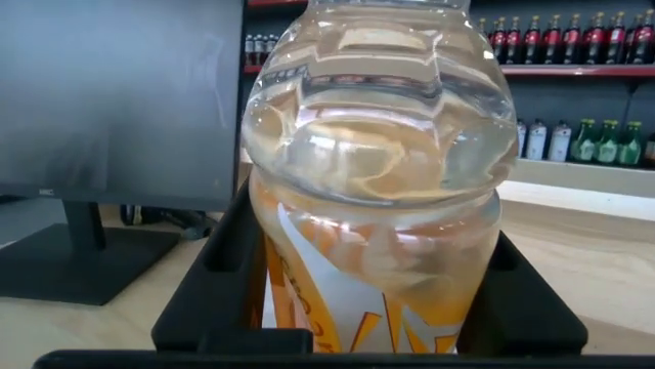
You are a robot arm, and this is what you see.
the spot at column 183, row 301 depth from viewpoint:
0.072 m.
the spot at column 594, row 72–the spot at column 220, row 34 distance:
1.562 m.
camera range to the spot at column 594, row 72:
1.349 m.
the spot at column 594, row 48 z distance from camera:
1.346 m.
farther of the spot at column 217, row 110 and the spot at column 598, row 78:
The spot at column 598, row 78.
